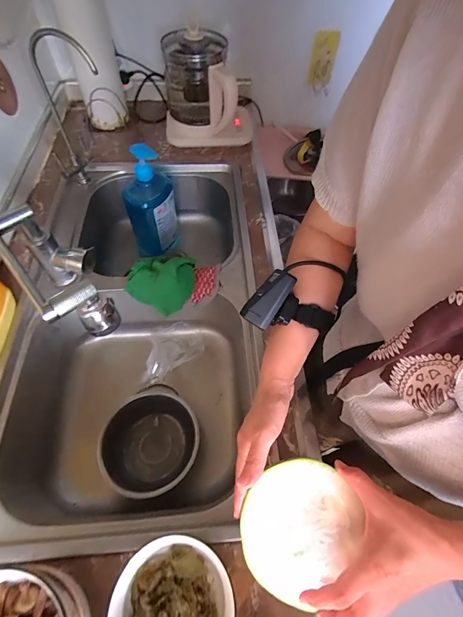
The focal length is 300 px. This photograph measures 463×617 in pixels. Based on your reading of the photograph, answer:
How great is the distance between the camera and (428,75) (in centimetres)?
17.6

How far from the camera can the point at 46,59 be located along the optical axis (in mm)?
918

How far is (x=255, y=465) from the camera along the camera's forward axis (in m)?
0.30

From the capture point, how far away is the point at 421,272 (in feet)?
0.74

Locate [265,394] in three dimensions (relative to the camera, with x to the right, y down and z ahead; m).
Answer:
(0.038, 0.095, 0.334)

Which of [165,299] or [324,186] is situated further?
[165,299]

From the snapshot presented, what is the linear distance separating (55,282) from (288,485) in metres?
0.52

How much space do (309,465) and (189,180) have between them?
705 millimetres

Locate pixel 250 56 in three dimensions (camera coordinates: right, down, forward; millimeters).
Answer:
(53, -729, 874)

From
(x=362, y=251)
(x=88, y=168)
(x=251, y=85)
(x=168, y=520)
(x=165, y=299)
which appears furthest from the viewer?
(x=251, y=85)

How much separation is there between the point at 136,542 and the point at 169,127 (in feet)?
2.85

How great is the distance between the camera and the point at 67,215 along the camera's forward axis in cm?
69.7

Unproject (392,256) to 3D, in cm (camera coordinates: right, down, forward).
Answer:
(13.2, -4.3, 24.7)

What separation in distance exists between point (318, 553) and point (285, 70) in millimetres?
1169

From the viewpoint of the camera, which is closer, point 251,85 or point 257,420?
point 257,420

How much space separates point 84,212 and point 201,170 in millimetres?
306

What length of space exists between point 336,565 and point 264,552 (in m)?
0.08

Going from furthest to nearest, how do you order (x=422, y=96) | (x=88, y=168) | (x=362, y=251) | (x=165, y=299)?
(x=88, y=168) > (x=165, y=299) > (x=362, y=251) > (x=422, y=96)

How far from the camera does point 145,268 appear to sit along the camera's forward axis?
0.56 m

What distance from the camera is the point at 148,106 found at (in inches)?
36.31

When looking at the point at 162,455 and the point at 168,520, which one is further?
the point at 162,455

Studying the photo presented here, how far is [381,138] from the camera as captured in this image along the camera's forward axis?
8.44 inches

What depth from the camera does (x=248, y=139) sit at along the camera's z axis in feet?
2.67
